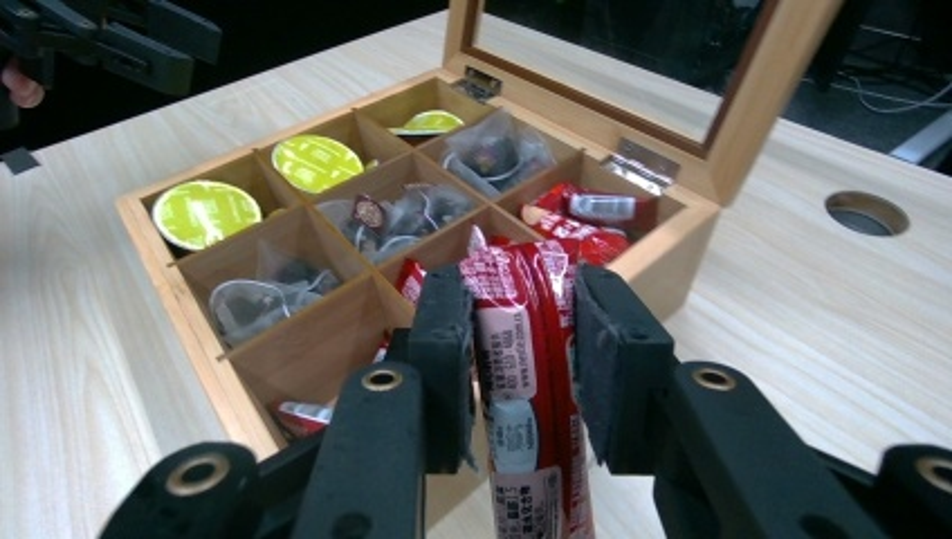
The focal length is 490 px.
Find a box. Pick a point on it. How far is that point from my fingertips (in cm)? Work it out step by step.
Where the fingertips would meet: at (513, 297), depth ≈ 11.2 cm
Box: at (510, 68), depth ≈ 31.8 cm
Ahead = object depth − fingertip depth = 31.8 − 11.2 = 20.6 cm
Right of the fingertips ≈ 1.5 cm
Down from the fingertips ≈ -13.8 cm
Total distance = √(ahead² + right² + down²) = √(20.6² + 1.5² + (-13.8)²) = 24.8 cm
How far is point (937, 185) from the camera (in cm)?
35.6
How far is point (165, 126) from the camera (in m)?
0.475
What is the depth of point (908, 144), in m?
1.409
